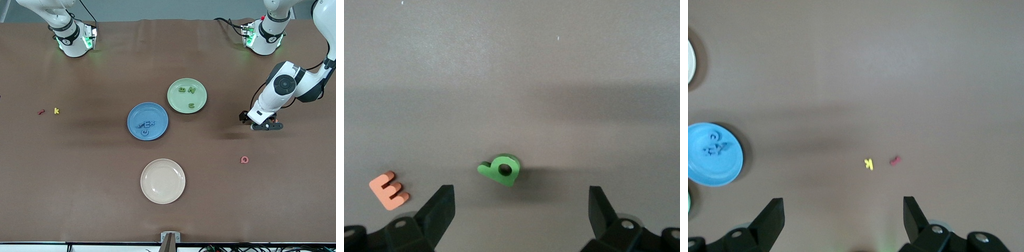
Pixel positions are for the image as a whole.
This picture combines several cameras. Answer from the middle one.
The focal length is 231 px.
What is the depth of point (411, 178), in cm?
20.5
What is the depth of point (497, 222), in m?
0.208
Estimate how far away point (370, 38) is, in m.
0.185
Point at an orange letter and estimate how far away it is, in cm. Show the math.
Position in the image: (388, 190)
Endpoints: (379, 175), (400, 206)
Span in pixels = sqrt((400 - 379)**2 + (206 - 175)**2) = 37 px
Physical span ~ 3.2 cm
Distance from the camera = focal length * physical span / span in pixels = 231 * 3.2 / 37 = 20.0 cm
